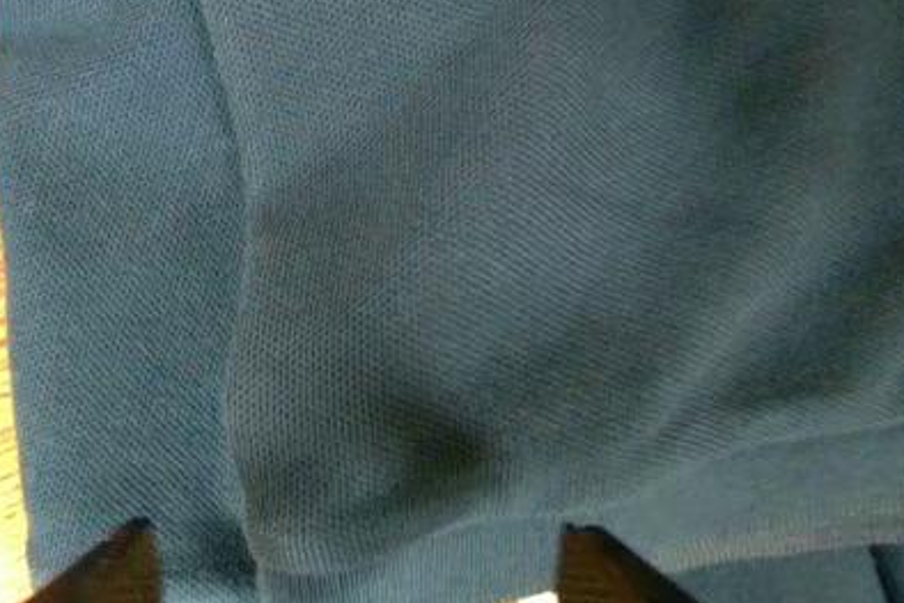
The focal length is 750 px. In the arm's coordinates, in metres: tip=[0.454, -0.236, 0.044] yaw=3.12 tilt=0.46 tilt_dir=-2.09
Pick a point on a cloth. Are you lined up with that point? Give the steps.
Cloth: pixel (558, 186)
Going straight down, the gripper lands at: (346, 509)
Gap right in the image ≈ 0.036 m
Gap up in the image ≈ 0.051 m
Image right, in the arm's axes = (cos(yaw), sin(yaw)) = (cos(3.12), sin(3.12)) = (-1.000, 0.022)
Image up, in the arm's axes = (-sin(yaw), cos(yaw)) = (-0.022, -1.000)
Move = gap right × image right + gap up × image up = 0.036 × (-1.000, 0.022) + 0.051 × (-0.022, -1.000) = (-0.037, -0.050) m
New position = tip + move = (0.454, -0.236) + (-0.037, -0.050) = (0.417, -0.286) m
Length of the move = √((-0.037)² + (-0.050)²) = 0.062 m
Lined up (within 0.02 m)? 0.062 ≥ 0.02, so no
